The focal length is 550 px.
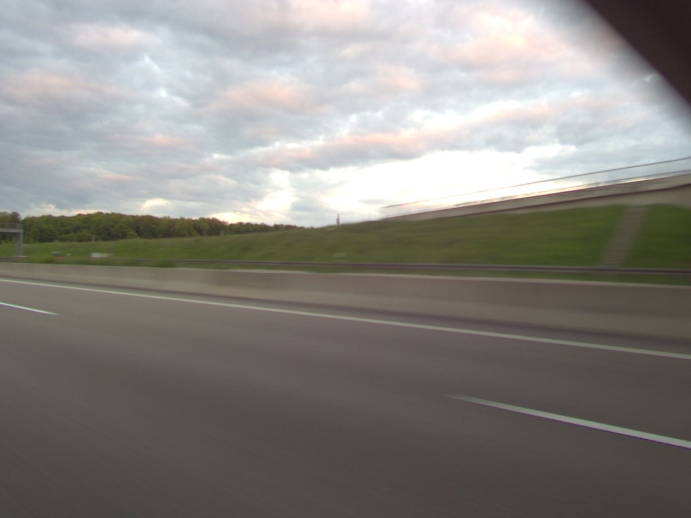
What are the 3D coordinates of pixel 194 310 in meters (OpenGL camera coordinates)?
(-3.76, -1.24, -13.94)

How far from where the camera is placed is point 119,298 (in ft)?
59.9

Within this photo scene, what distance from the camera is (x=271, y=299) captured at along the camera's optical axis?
50.1 feet

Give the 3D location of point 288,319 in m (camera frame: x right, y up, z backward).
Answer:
(-1.19, -1.26, -11.83)

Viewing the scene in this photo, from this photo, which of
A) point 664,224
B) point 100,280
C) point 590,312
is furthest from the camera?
point 664,224

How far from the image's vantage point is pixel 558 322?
9523 mm

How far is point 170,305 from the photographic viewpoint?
15.6 meters

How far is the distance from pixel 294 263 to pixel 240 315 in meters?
36.2

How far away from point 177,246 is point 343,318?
61.0 meters

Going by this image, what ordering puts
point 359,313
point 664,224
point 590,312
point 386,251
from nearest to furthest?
point 590,312, point 359,313, point 664,224, point 386,251

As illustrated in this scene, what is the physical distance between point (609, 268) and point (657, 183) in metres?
8.56

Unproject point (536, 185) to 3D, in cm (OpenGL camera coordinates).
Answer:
(1407, 527, -3933)

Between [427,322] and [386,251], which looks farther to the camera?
[386,251]

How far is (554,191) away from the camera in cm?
3858

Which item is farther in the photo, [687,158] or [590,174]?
[590,174]

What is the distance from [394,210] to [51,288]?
30575mm

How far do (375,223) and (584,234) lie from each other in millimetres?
19979

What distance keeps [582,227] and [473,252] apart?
725 cm

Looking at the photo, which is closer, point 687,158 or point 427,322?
point 427,322

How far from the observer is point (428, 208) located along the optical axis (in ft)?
151

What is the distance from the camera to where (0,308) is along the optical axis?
1532 centimetres

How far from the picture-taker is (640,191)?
113 ft

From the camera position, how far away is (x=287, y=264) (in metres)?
49.0
